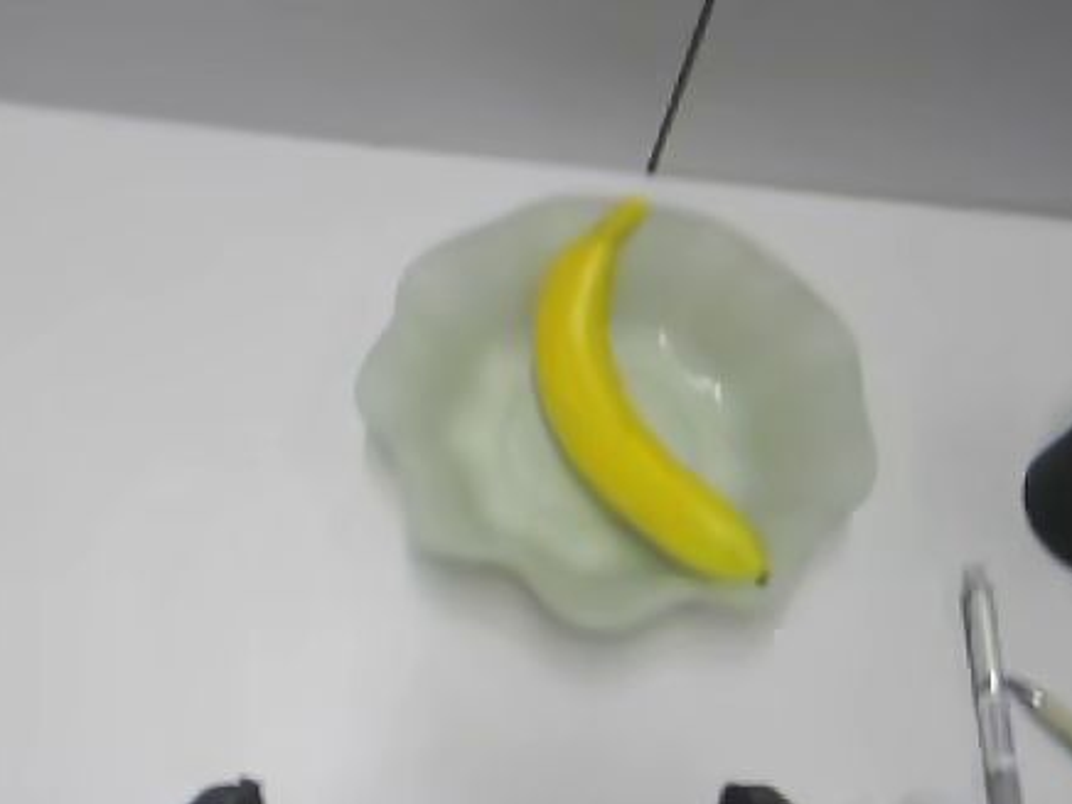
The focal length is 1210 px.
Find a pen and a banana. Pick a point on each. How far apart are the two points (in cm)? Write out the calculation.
Pen: at (1004, 788), depth ≈ 50.0 cm
Banana: at (665, 502), depth ≈ 49.7 cm
Difference in the image plane ≈ 18.2 cm
Depth difference = 50.0 - 49.7 = 0.3 cm
Straight-line distance = √(difference in the image plane² + depth difference²) = √(18.2² + 0.3²) = 18.2 cm
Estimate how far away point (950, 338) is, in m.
0.59
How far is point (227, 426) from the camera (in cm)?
54.3
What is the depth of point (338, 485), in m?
0.54
